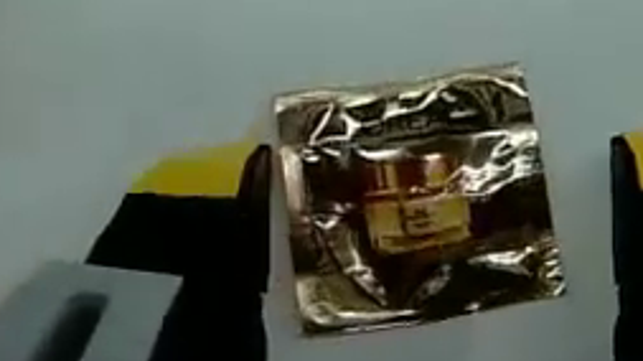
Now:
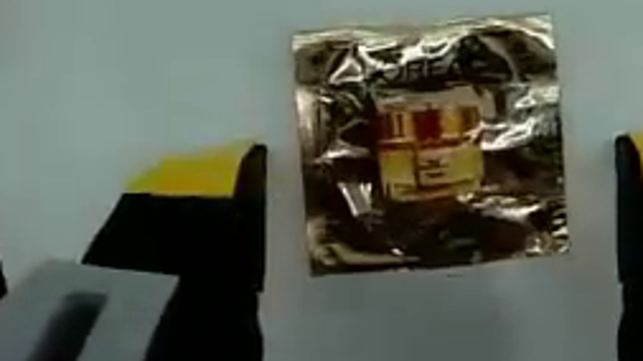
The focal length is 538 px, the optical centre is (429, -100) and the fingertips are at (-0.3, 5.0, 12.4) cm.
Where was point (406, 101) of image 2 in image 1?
[389, 154]
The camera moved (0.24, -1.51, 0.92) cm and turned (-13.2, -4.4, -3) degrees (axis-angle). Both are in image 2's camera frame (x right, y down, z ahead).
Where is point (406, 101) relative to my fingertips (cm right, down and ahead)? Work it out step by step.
Match in image 1: (389, 154)
Lens distortion: too large to triangulate
Depth ≈ 11.9 cm
Right of the camera ≈ -0.5 cm
Down from the camera ≈ 4.7 cm
From the fingertips = (right, down, depth) - fingertips = (-0.5, 4.7, 11.9) - (-0.3, 5.0, 12.4) = (-0.2, -0.3, -0.5) cm
Would closing now pinch that exact spot? yes
